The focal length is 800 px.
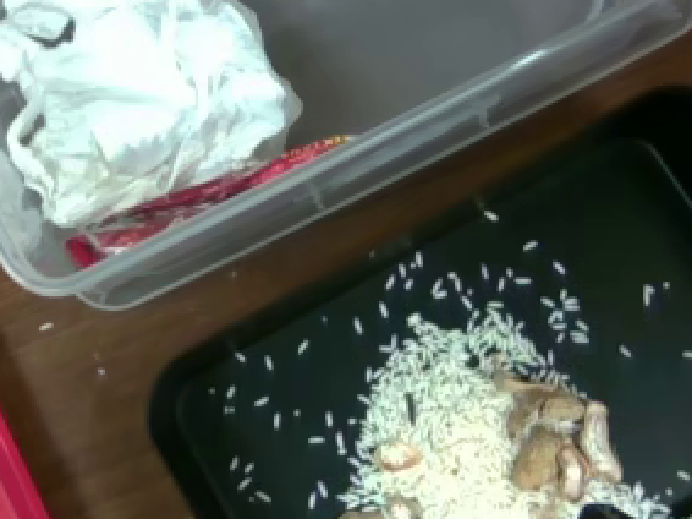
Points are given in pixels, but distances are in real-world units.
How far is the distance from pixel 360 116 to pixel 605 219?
117mm

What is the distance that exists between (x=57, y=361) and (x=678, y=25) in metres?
0.320

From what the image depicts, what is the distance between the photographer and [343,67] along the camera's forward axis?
1.222 ft

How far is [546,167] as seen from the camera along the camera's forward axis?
378 millimetres

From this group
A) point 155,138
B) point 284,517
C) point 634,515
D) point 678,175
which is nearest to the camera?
point 155,138

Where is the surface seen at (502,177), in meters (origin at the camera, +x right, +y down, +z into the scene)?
(0.067, -0.037, 0.375)

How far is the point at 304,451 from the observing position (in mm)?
343

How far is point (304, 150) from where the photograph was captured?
1.129 ft

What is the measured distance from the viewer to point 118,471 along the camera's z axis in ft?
1.085

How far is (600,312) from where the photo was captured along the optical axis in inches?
14.68

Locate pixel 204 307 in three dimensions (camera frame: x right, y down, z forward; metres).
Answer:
(-0.063, 0.021, 0.347)

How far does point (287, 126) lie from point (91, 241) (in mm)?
95

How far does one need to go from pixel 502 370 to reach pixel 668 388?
71mm

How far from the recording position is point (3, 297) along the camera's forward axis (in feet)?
1.092

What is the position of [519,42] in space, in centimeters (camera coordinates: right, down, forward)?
(7.8, -10.0, 38.8)

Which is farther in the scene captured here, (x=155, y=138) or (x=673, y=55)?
(x=673, y=55)

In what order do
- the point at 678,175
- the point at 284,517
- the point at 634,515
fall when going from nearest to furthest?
the point at 284,517
the point at 634,515
the point at 678,175

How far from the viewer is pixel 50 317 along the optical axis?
13.19 inches

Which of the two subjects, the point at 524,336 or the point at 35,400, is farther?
the point at 524,336

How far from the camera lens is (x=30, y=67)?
32.5 centimetres

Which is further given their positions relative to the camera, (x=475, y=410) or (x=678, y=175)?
(x=678, y=175)

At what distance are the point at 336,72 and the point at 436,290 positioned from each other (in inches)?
4.29

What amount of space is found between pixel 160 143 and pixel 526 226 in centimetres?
16.7
